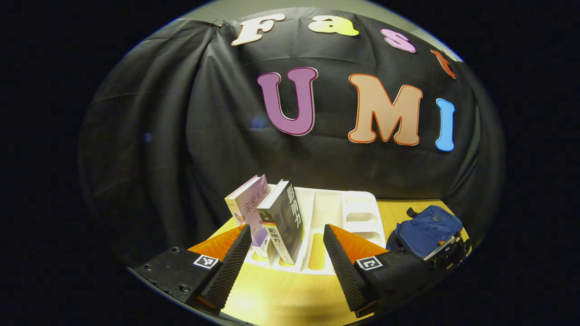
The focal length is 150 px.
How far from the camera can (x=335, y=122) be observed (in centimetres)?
50.3

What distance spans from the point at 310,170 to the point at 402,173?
0.43 metres

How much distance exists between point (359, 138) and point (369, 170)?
167 mm

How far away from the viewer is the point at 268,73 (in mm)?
475

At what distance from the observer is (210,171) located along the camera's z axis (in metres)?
0.66

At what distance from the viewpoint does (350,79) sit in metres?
0.41

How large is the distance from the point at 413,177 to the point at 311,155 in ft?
1.65

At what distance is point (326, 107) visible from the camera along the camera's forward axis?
487 millimetres

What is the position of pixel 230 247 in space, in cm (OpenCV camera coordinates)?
(-4.6, 7.3, 8.9)

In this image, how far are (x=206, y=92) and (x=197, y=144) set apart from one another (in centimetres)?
29.1

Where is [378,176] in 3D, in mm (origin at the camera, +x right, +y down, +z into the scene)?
(392, 56, 559)

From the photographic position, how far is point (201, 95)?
1.707 ft

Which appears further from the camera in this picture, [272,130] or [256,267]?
[272,130]

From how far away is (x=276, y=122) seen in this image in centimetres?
56.9

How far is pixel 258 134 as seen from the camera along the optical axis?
61.4 centimetres

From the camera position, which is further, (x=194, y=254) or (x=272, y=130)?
(x=272, y=130)

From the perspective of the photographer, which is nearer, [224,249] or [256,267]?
[224,249]

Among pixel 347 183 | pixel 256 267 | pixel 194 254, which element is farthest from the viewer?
pixel 347 183

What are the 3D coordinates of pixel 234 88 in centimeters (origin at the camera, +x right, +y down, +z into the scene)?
(-24.8, -39.1, 53.1)

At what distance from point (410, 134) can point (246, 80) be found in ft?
2.42

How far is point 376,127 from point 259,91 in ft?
1.64

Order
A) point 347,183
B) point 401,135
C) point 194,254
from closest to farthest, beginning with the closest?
point 194,254
point 401,135
point 347,183

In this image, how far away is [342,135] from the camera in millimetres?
521
